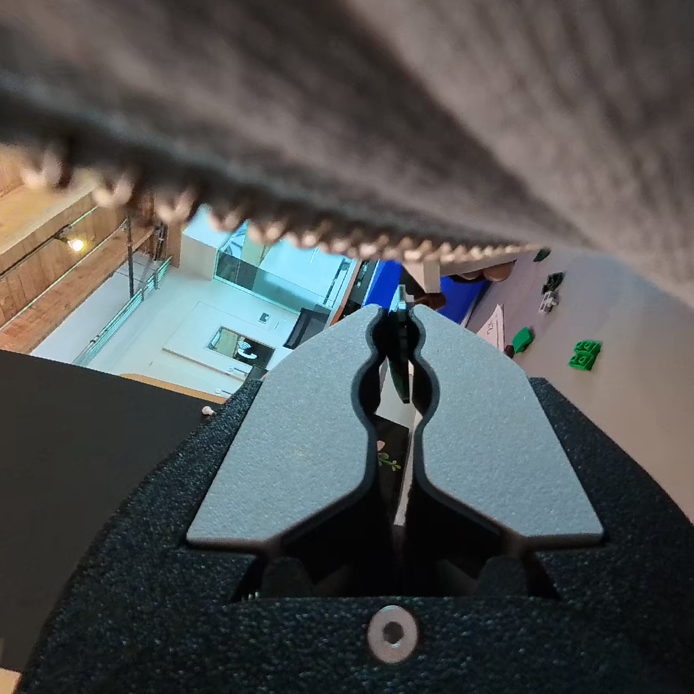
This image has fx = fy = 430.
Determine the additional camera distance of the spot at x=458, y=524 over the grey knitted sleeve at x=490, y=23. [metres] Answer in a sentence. That's about 0.03m.
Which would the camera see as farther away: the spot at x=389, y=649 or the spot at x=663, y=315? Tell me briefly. The spot at x=663, y=315, by depth.
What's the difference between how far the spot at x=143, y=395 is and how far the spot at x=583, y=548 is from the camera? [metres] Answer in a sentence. The spot at x=143, y=395 is 0.51m farther back.
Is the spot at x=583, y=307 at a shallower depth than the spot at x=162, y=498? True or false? False.
